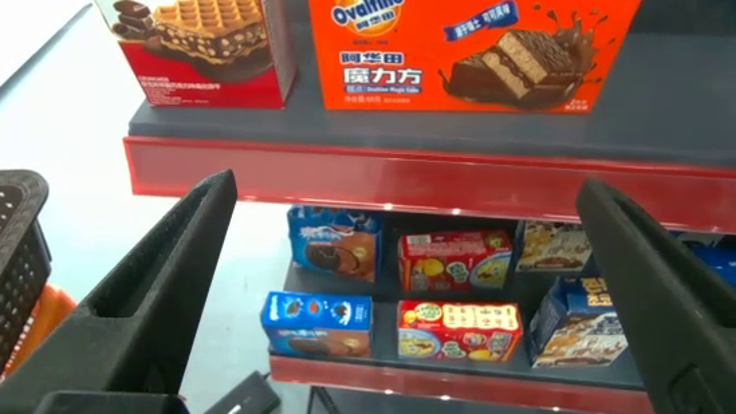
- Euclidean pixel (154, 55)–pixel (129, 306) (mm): 200
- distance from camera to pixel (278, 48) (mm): 241
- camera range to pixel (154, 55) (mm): 241
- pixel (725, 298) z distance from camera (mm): 84
